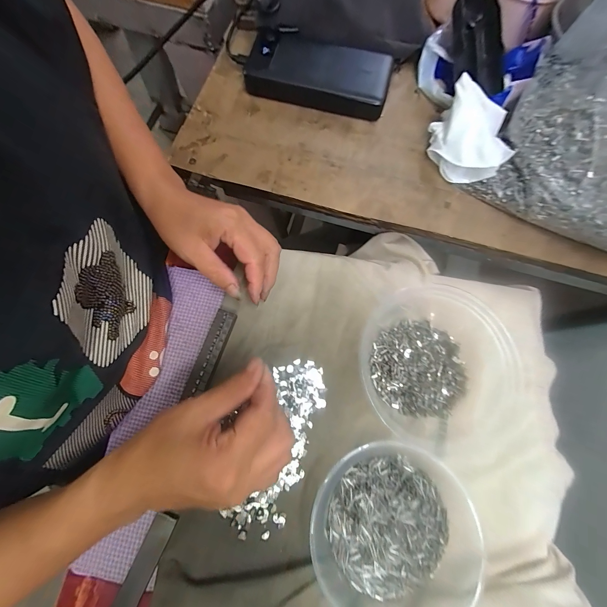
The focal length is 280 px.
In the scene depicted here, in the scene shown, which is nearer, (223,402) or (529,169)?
(223,402)

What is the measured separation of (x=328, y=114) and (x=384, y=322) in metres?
0.242

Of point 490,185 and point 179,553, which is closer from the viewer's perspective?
point 179,553

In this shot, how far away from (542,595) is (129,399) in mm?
375

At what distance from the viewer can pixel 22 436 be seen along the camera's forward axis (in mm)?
197

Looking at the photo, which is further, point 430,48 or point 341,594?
point 430,48

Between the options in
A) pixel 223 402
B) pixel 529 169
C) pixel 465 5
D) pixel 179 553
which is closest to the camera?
pixel 223 402

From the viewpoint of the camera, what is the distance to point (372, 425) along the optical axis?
0.263 metres

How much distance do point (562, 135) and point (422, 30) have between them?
0.660ft

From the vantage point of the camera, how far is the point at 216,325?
0.270m

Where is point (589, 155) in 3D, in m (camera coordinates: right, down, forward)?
(0.242, -0.125, 0.236)

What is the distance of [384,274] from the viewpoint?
0.299m

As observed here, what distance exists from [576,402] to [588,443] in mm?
68

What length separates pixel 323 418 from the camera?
0.257m

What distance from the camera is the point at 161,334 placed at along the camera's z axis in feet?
0.871

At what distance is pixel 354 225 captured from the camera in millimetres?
342

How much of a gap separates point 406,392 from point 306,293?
134mm

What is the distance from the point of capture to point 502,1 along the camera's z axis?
0.961 ft

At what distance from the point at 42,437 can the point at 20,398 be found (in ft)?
0.197

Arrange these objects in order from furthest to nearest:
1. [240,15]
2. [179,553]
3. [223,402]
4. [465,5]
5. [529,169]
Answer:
[240,15] > [465,5] > [529,169] > [179,553] > [223,402]

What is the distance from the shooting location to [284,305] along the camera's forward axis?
0.280m

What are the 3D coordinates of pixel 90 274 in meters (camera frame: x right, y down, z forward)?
(-0.155, -0.021, 0.204)

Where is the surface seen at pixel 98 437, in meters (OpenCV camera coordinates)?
(-0.181, 0.119, 0.247)
